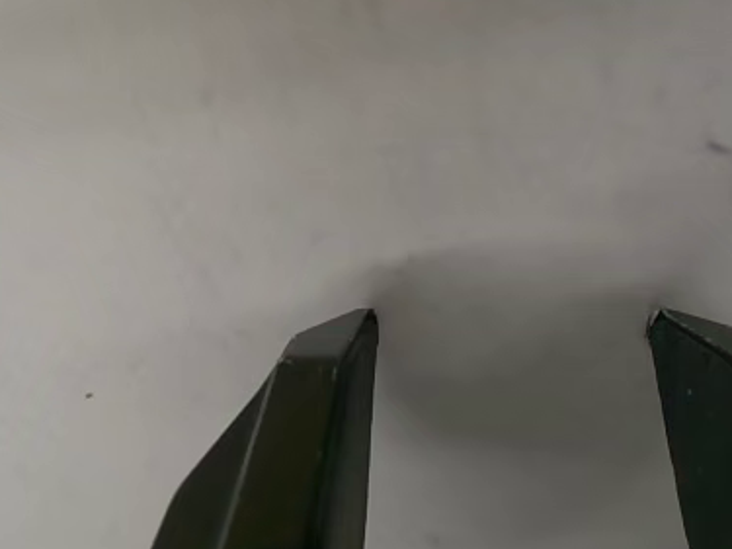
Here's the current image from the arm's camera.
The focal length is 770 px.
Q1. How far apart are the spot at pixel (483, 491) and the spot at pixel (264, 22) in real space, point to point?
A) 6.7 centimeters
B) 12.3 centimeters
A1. A

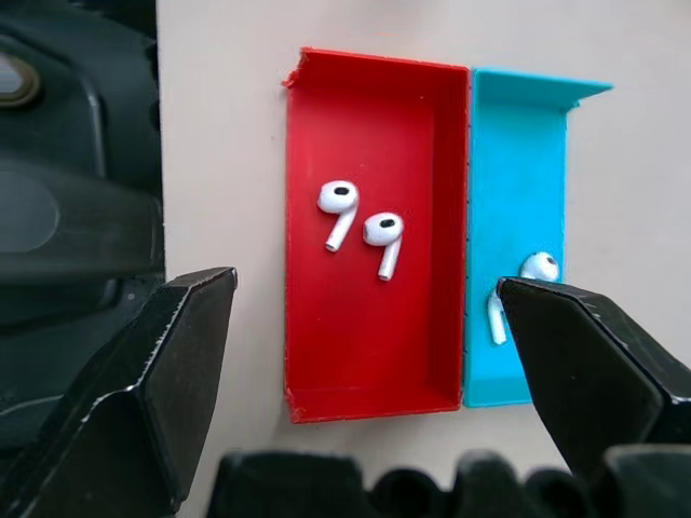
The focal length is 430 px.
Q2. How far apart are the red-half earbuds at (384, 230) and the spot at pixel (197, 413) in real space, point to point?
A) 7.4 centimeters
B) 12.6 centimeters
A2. B

